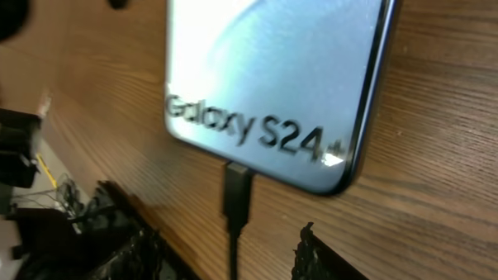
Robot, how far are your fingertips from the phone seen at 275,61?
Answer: ~6.3 centimetres
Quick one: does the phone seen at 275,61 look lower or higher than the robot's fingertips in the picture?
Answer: higher
